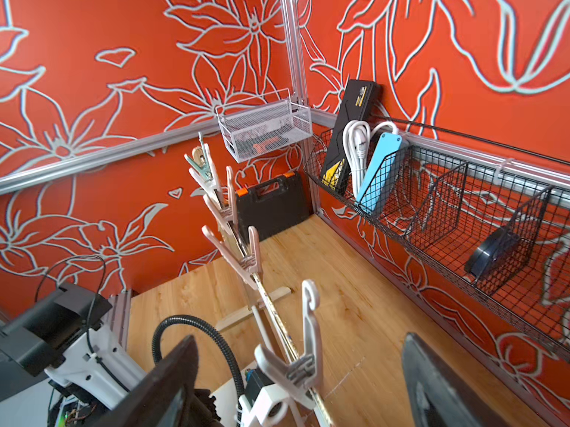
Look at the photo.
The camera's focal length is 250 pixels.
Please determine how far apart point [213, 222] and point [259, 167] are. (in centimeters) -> About 25.3 cm, straight-line.
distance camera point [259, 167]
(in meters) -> Somewhere near 0.919 m.
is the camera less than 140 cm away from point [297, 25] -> Yes
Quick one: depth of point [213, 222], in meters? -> I'd estimate 0.936 m.
